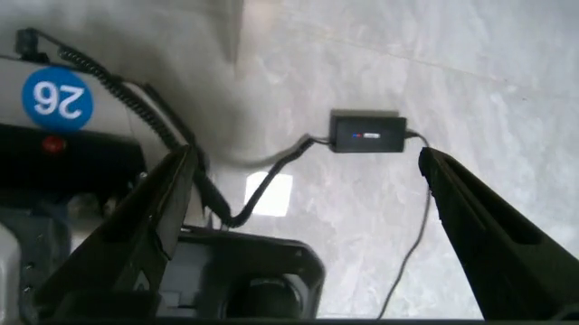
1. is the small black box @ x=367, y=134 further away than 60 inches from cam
no
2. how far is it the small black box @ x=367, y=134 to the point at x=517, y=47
20.0 inches
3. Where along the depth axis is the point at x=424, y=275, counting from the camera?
38.1 inches
